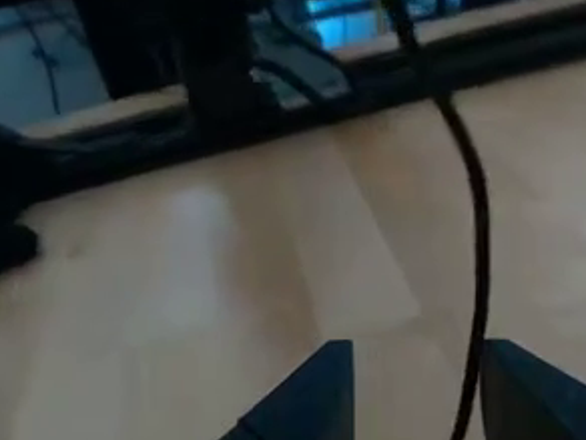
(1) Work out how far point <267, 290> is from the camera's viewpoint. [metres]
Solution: 0.312 metres
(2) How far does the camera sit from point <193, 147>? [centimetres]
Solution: 46.4 centimetres
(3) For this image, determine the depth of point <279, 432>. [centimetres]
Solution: 7.0 centimetres
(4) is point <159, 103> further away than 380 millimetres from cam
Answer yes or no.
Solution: yes
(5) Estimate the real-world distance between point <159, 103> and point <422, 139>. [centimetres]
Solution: 24.7 centimetres
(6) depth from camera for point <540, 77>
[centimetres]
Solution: 45.5 centimetres
